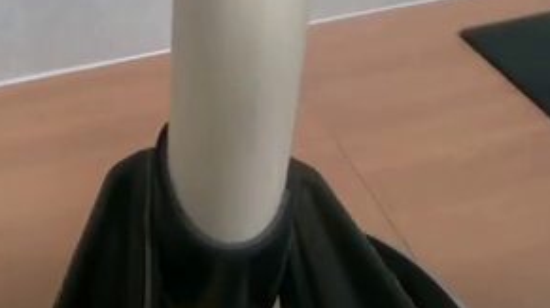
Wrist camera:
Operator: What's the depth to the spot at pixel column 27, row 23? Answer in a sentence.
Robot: It's about 532 mm away.
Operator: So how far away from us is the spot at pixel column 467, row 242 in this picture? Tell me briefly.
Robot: Around 387 mm.
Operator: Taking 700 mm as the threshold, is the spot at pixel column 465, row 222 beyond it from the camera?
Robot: no
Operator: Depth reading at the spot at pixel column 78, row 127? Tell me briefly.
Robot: 494 mm, roughly.
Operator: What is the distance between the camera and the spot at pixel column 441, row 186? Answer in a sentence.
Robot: The depth is 424 mm.
